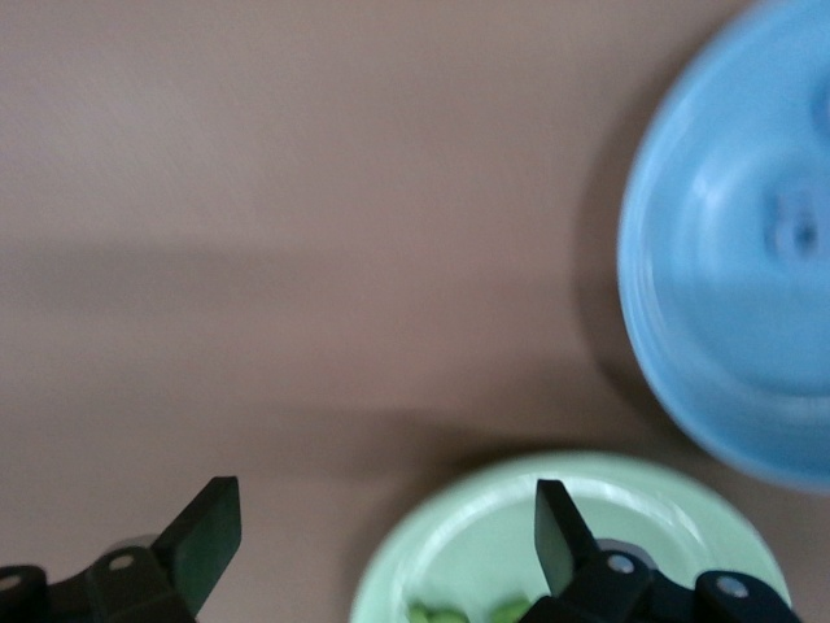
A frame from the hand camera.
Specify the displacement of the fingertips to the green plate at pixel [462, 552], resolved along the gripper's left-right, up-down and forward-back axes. 3.1 cm right, 5.6 cm down and 7.0 cm forward
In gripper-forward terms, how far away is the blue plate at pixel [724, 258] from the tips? 5.3 cm
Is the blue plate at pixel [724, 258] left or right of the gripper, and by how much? 13.8 cm right
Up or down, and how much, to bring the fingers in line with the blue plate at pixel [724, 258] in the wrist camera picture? 8.2 cm up
